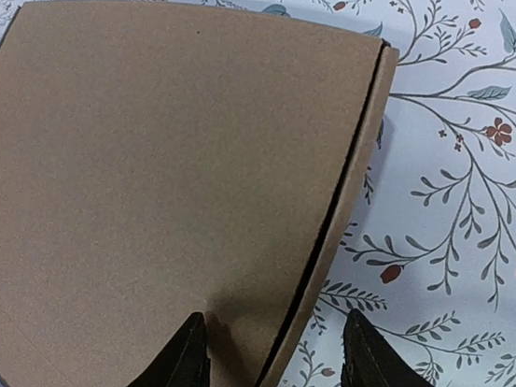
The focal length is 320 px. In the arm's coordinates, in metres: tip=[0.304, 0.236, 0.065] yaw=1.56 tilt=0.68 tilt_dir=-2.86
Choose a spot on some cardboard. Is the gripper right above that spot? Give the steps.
Cardboard: at (171, 153)
Where the gripper would land: (274, 326)
Offset right in the picture ≈ -0.037 m
Offset up in the picture ≈ 0.059 m
Picture right, in the arm's axes = (cos(yaw), sin(yaw)) = (cos(1.56), sin(1.56)) = (0.011, 1.000)
Picture up, in the arm's axes = (-sin(yaw), cos(yaw)) = (-1.000, 0.011)
Move = offset right × picture right + offset up × picture up = -0.037 × (0.011, 1.000) + 0.059 × (-1.000, 0.011) = (-0.059, -0.036) m
Goal = tip + move = (0.304, 0.236) + (-0.059, -0.036) = (0.245, 0.200) m
Length of the move = √((-0.059)² + (-0.036)²) = 0.069 m
Lined up (within 0.02 m)? 0.069 ≥ 0.02, so no
